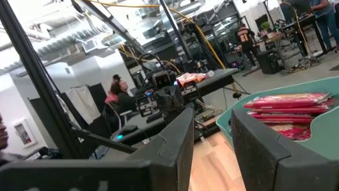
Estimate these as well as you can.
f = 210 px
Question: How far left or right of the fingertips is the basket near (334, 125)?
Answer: Roughly 21.0 centimeters right.

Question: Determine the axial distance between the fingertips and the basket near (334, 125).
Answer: I'd say 18.3 centimeters.

